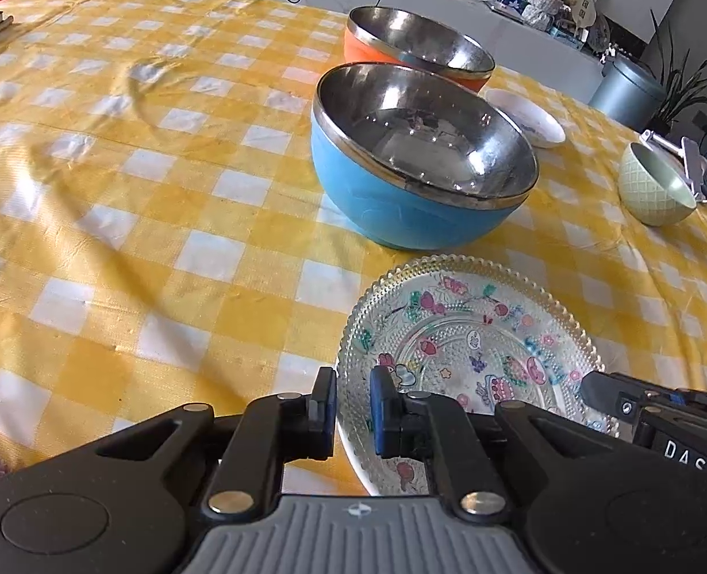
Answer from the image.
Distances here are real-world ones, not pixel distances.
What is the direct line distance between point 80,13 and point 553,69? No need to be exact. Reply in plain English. Straight line: 156 cm.
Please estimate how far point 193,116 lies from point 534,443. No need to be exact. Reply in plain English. It's about 28 cm.
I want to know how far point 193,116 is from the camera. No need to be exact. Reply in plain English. Depth: 27 cm.
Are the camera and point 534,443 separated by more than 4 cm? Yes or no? yes
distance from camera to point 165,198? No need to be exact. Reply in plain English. 22 cm or so.
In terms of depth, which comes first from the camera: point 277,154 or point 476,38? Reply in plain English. Point 277,154 is closest.
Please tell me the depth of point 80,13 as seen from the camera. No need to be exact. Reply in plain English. Roughly 35 cm from the viewpoint.
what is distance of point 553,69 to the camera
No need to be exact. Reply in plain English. 135 cm, roughly.
